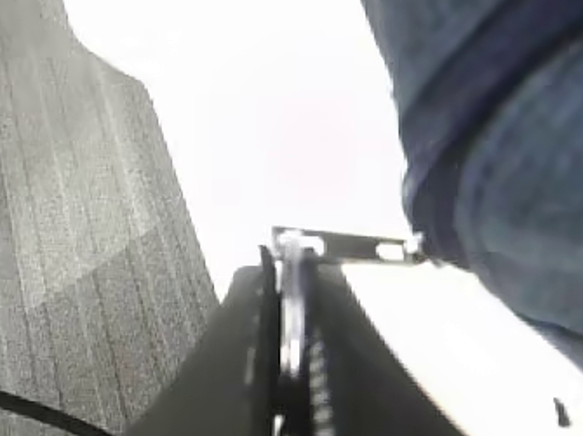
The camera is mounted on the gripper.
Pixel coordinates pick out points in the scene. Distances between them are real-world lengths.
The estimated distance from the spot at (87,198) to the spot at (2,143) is 28 cm.
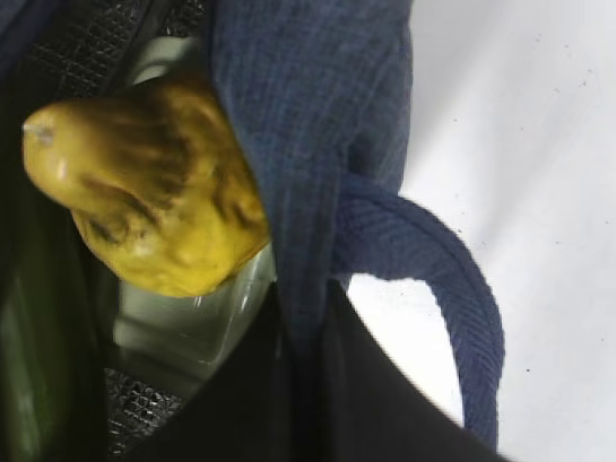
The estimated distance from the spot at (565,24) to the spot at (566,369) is 17 cm.
